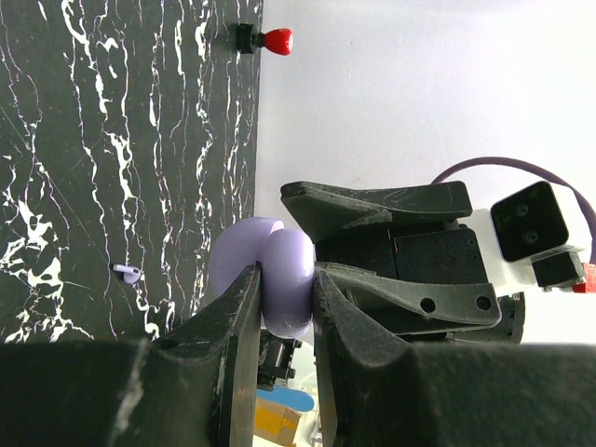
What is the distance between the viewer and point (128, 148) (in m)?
0.328

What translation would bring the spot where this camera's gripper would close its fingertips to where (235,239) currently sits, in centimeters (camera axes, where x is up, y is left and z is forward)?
(1.3, 2.1, 0.2)

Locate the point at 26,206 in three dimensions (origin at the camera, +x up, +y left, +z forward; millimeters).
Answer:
(13, 171, 234)

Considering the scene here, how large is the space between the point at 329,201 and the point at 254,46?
44.2 centimetres

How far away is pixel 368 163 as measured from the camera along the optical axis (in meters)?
0.704

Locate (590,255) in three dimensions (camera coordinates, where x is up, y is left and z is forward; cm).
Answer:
(-1.7, -17.4, 21.0)

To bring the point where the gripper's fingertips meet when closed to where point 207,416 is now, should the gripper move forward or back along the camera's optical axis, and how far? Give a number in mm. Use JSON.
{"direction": "back", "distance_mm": 89}

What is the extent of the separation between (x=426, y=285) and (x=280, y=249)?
0.324 ft

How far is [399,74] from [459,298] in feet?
1.790

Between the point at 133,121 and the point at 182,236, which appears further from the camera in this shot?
the point at 182,236

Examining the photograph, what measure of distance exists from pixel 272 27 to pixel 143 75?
0.405 metres

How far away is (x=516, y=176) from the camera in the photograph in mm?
650

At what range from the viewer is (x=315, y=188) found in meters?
0.177

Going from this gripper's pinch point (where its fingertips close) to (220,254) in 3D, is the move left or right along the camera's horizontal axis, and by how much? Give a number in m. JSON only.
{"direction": "left", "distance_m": 0.028}

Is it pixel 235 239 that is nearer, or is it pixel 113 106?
pixel 235 239

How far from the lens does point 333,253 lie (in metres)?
0.240

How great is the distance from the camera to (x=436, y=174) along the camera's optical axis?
68.3 cm

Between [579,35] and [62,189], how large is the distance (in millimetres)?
734

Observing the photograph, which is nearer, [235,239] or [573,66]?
[235,239]

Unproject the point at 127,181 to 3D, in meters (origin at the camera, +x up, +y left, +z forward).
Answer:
(0.041, 0.150, 0.332)

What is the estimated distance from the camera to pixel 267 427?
0.973 m

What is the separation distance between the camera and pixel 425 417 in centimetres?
3.4

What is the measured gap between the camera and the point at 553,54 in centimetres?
57.6

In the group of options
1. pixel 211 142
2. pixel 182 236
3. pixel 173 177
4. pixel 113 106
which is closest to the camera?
pixel 113 106

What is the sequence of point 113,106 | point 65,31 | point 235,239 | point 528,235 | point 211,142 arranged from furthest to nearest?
1. point 211,142
2. point 113,106
3. point 65,31
4. point 528,235
5. point 235,239

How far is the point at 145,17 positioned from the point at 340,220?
265 mm

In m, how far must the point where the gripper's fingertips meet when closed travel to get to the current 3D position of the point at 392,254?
0.104
